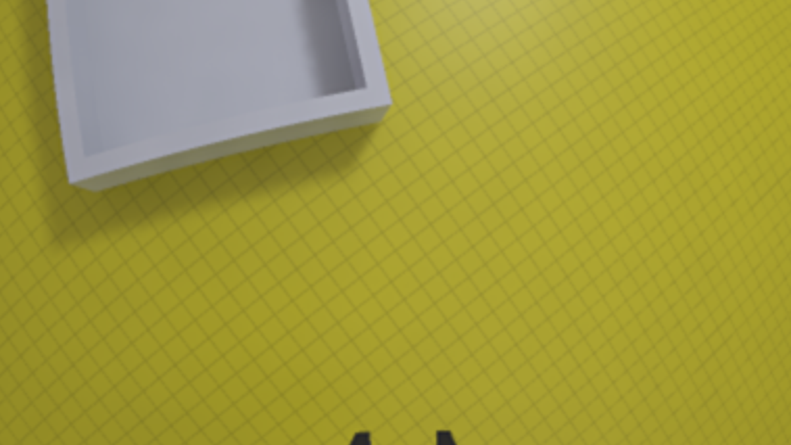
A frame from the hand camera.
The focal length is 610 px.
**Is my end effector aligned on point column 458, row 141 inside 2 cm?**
no

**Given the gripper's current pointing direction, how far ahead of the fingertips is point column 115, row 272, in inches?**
It's 3.2 in.

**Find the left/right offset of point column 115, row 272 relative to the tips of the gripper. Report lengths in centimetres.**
Roughly 11.7 cm left.

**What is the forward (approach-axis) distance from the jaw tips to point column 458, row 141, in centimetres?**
Approximately 12.5 cm.

